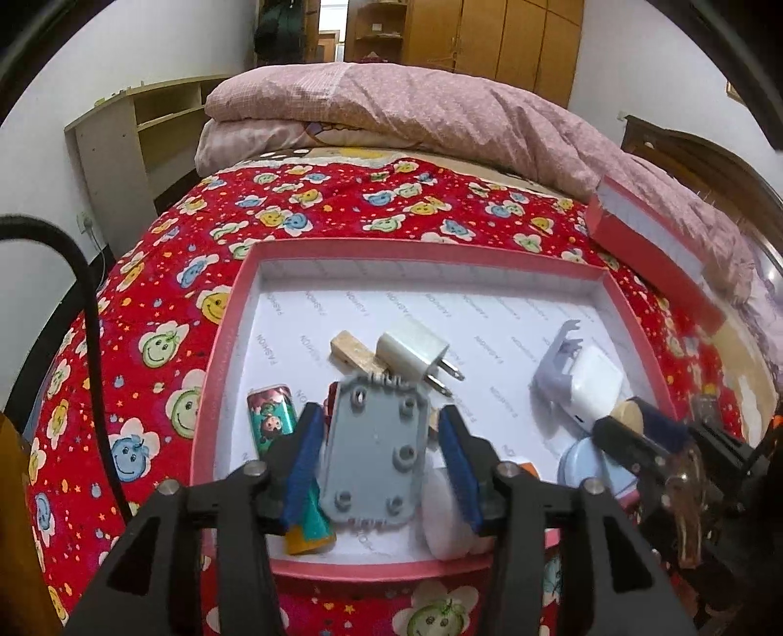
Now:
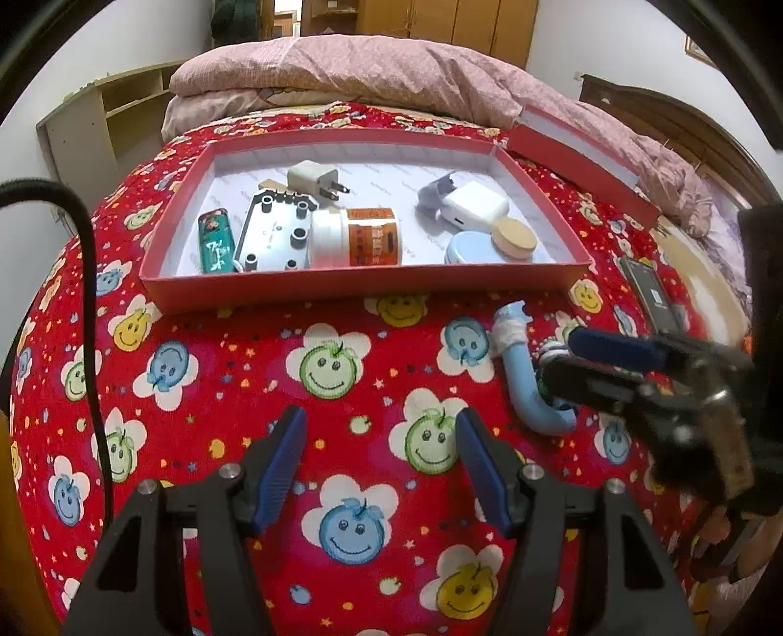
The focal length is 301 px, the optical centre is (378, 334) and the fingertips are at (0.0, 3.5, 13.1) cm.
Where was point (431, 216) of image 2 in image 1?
[547, 404]
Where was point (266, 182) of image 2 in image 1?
[345, 338]
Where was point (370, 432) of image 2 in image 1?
out of view
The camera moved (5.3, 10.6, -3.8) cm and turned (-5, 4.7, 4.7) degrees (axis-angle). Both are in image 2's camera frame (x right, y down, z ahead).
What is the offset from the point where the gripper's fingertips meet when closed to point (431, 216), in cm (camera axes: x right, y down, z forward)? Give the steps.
In image 1: (547, 404)
Lens distortion: too large to triangulate
Depth ≈ 20.8 cm
Right of the camera ≈ 3.9 cm
Down from the camera ≈ -8.7 cm
Offset = (right, down, depth) − fingertips = (3.9, -8.7, 20.8) − (0.0, 3.5, 13.1) = (3.9, -12.2, 7.7) cm
Between the fingers? no
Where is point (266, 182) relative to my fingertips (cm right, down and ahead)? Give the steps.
In image 1: (345, 338)
Lens distortion: too large to triangulate
Depth ≈ 19.7 cm
Right of the camera ≈ -8.6 cm
Down from the camera ≈ -11.7 cm
Offset = (right, down, depth) − fingertips = (-8.6, -11.7, 19.7) − (0.0, 3.5, 13.1) = (-8.6, -15.2, 6.6) cm
Between the fingers? no
